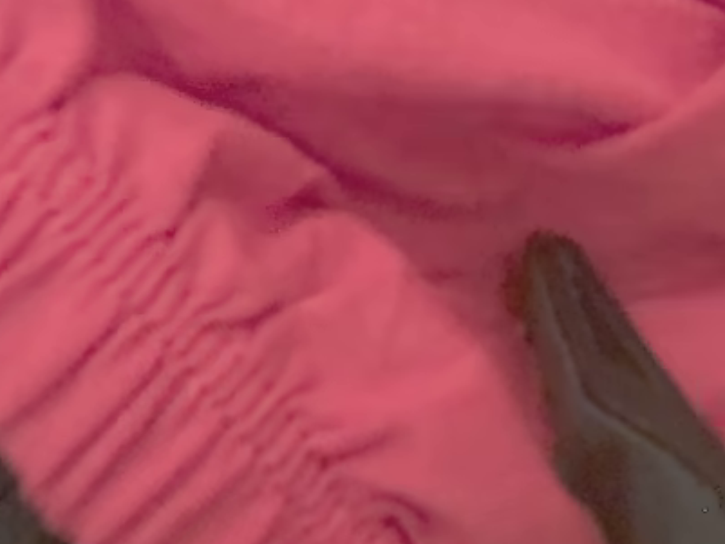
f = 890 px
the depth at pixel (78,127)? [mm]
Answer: 74 millimeters.
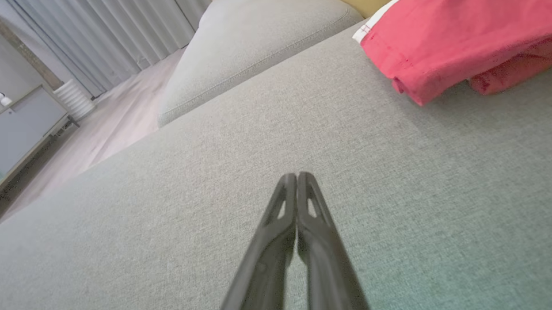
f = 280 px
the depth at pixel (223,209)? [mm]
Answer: 228 millimeters.
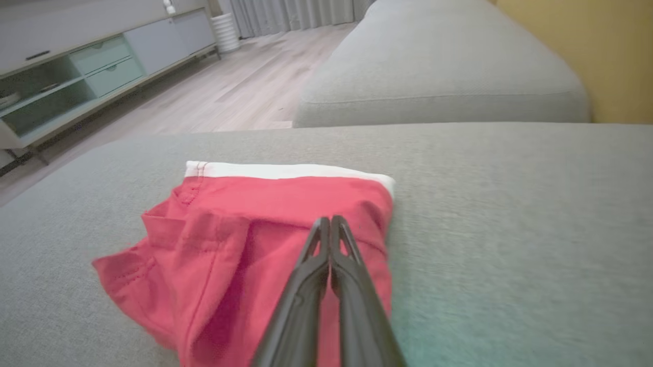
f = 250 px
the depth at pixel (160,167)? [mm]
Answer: 323 millimeters.
